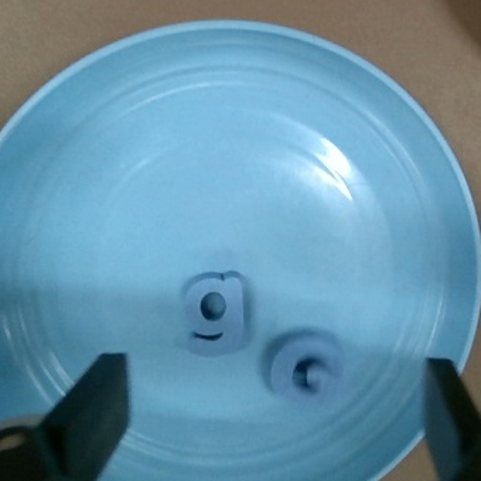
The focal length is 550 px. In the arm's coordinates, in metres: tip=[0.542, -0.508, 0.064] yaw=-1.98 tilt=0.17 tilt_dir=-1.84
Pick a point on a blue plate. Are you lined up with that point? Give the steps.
Blue plate: at (214, 149)
Where the gripper would land: (260, 321)
Gap right in the picture ≈ -0.017 m
Gap up in the picture ≈ 0.071 m
Picture right, in the arm's axes = (cos(yaw), sin(yaw)) = (cos(-1.98), sin(-1.98)) = (-0.398, -0.917)
Picture up, in the arm's axes = (-sin(yaw), cos(yaw)) = (0.917, -0.398)
Move = gap right × picture right + gap up × picture up = -0.017 × (-0.398, -0.917) + 0.071 × (0.917, -0.398) = (0.072, -0.013) m
New position = tip + move = (0.542, -0.508) + (0.072, -0.013) = (0.614, -0.521) m
Length of the move = √(0.072² + (-0.013)²) = 0.073 m
Lined up (within 0.02 m)? 0.073 ≥ 0.02, so no
